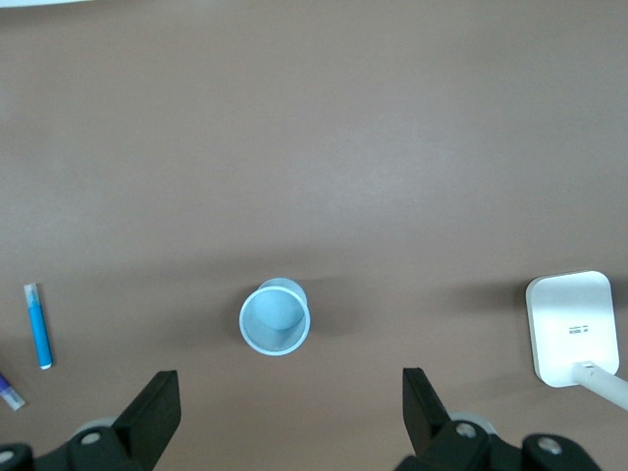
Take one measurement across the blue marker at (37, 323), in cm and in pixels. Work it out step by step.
Real span ~ 12.9 cm
Opposite edges: (30, 285), (47, 368)
Span in pixels = sqrt((47 - 30)**2 + (368 - 285)**2) = 85 px
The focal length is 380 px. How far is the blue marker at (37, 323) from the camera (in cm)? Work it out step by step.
Distance = focal length * real span / span in pixels = 380 * 12.9 / 85 = 57.7 cm
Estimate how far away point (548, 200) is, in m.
0.564
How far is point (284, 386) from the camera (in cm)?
58.6
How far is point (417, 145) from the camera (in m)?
0.561
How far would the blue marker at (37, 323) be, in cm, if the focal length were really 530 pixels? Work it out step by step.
Distance = focal length * real span / span in pixels = 530 * 12.9 / 85 = 80.4 cm
